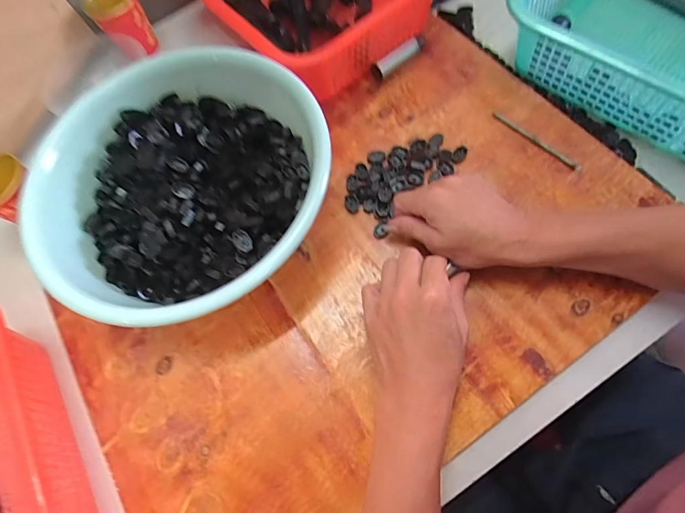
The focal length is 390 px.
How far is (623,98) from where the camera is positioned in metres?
0.42

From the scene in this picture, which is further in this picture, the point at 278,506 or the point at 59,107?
the point at 59,107

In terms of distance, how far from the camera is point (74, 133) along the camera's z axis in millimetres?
405

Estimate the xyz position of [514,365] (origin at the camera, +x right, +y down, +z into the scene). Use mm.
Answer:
(160, 101, 370)

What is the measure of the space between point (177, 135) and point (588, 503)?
1.911 feet

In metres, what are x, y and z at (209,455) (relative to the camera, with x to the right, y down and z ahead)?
(-0.125, 0.186, 0.366)

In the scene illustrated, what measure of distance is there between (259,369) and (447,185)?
0.26 m

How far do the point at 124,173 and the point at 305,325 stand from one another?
25.4cm

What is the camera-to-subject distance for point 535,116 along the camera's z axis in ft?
1.50

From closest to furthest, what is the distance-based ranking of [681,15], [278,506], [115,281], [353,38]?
[278,506] → [115,281] → [353,38] → [681,15]

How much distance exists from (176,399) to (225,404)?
5.0 cm

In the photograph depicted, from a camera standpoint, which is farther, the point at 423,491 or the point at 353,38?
the point at 353,38

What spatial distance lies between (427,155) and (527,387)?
0.858 ft

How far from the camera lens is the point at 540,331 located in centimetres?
37.8

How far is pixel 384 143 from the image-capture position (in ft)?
1.54

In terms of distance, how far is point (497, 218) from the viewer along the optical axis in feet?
1.18

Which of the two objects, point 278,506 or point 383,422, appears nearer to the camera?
point 383,422

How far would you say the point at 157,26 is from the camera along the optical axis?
1.957 ft

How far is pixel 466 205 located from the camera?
357mm

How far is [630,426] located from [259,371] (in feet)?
1.44

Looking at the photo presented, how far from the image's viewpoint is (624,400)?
511mm

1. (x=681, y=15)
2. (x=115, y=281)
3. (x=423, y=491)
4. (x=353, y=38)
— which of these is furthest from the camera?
(x=681, y=15)

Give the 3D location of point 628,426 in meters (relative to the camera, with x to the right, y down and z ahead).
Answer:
(0.337, 0.200, 0.473)
